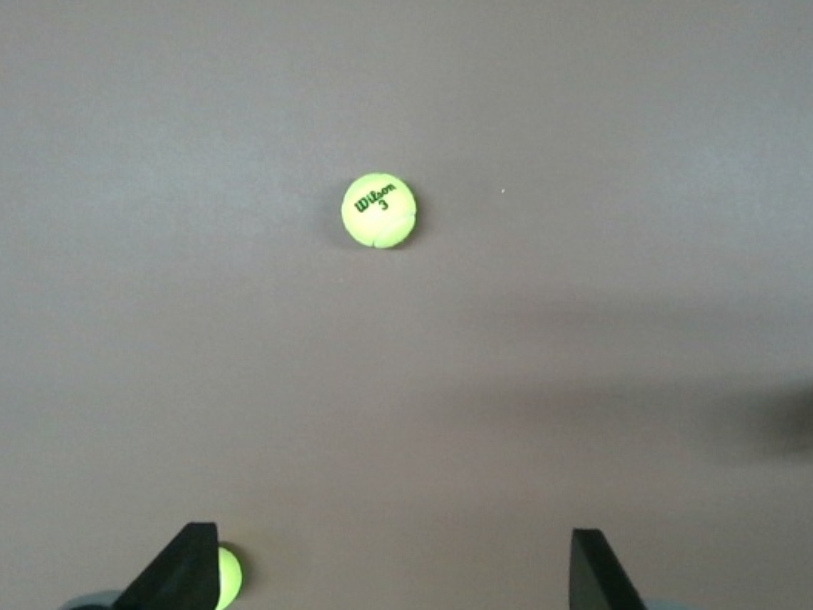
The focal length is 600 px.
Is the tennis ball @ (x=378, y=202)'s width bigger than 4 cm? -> yes
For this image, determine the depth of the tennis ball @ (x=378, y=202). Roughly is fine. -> Roughly 53 cm.
